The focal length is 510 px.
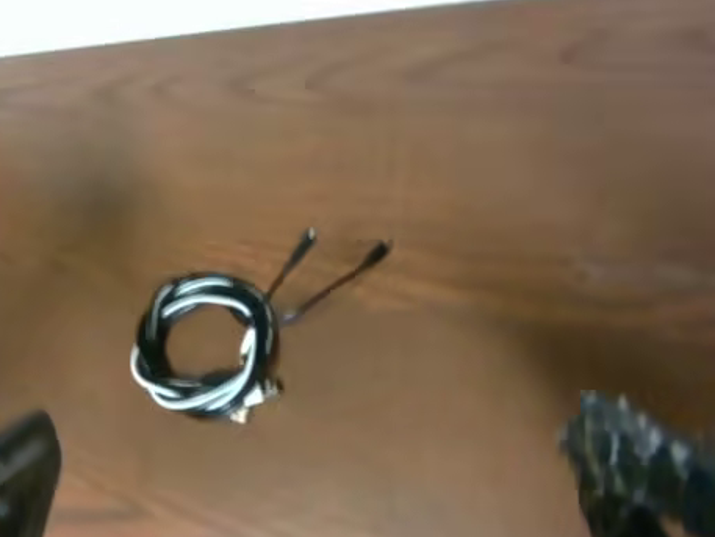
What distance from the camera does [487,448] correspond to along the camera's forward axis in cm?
32.1

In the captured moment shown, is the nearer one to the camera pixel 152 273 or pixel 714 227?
pixel 714 227

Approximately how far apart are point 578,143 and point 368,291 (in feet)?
0.66

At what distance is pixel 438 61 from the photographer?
49.5 cm

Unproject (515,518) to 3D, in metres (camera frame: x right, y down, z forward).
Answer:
(0.089, 0.143, 0.300)

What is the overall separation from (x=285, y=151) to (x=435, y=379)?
10.25 inches

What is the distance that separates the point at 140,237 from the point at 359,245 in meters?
0.22

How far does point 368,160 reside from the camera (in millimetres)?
454

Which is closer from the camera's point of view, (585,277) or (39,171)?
(585,277)

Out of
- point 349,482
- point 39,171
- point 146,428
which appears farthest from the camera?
point 39,171

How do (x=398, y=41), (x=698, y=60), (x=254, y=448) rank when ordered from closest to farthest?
(x=254, y=448) → (x=698, y=60) → (x=398, y=41)

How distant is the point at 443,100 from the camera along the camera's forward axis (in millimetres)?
469

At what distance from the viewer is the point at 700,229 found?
362 millimetres

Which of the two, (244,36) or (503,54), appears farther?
(244,36)

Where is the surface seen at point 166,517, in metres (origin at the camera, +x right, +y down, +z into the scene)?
(-0.133, 0.173, 0.338)

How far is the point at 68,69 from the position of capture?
2.142ft

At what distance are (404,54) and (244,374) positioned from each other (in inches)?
13.79

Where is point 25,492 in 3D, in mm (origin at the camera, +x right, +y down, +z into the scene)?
(-56, 38, 79)

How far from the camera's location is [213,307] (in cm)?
41.4

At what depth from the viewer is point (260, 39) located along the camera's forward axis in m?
0.58

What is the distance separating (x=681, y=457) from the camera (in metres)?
0.08

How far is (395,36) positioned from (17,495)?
53.6cm

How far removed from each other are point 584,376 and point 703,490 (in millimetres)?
280
